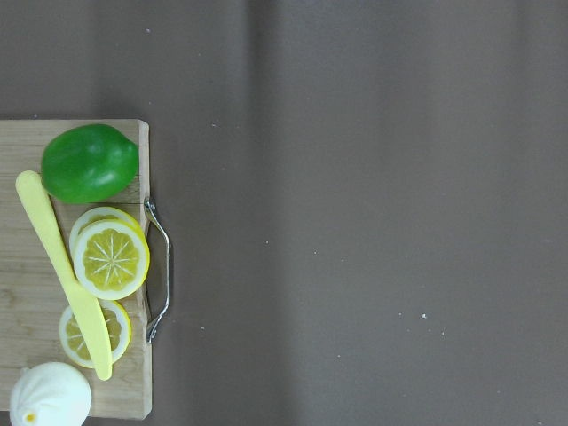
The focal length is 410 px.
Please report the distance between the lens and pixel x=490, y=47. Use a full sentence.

Looking through the camera, pixel x=490, y=47 is about 12.0 in away.

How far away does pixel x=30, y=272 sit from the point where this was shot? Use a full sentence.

From the lens, pixel x=30, y=272 is about 12.9 in away.

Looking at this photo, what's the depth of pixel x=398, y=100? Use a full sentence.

Pixel x=398, y=100 appears at a camera distance of 12.3 in.

